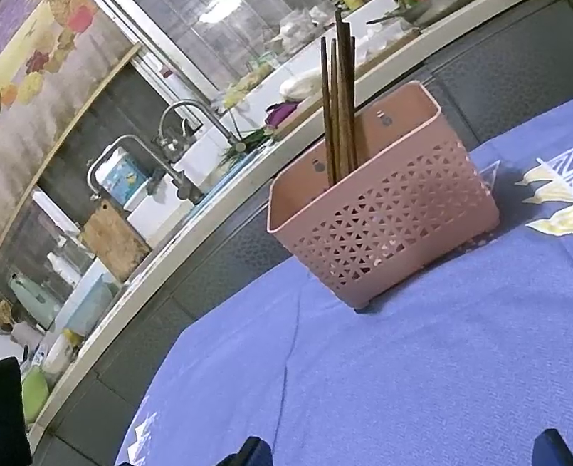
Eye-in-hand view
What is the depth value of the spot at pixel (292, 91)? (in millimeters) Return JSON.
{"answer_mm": 1223}
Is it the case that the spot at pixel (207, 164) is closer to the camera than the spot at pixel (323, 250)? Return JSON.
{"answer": false}
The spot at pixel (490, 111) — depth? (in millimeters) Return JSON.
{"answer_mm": 817}
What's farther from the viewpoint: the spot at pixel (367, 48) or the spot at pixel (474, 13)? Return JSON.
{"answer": "spot at pixel (367, 48)"}
